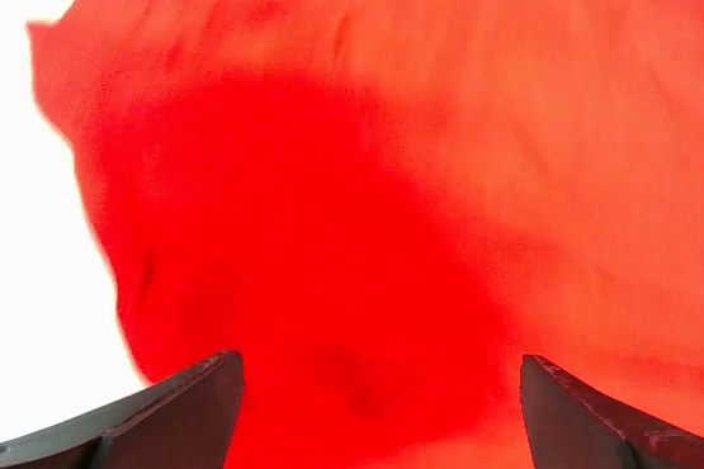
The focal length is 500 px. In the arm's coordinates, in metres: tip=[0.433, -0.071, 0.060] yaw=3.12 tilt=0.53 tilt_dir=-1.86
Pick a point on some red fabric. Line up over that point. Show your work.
Red fabric: pixel (384, 197)
Spot straight below the gripper: (364, 303)
Error right in the image ≈ 0.008 m
Error up in the image ≈ 0.041 m
Image right, in the arm's axes = (cos(yaw), sin(yaw)) = (cos(3.12), sin(3.12)) = (-1.000, 0.022)
Image up, in the arm's axes = (-sin(yaw), cos(yaw)) = (-0.022, -1.000)
Move = error right * image right + error up * image up = 0.008 * (-1.000, 0.022) + 0.041 * (-0.022, -1.000) = (-0.009, -0.041) m
Target = tip + move = (0.433, -0.071) + (-0.009, -0.041) = (0.424, -0.112) m
Length of the move = sqrt((-0.009)^2 + (-0.041)^2) = 0.042 m
Lined up before the move (within 0.02 m)? 0.042 >= 0.02, so no
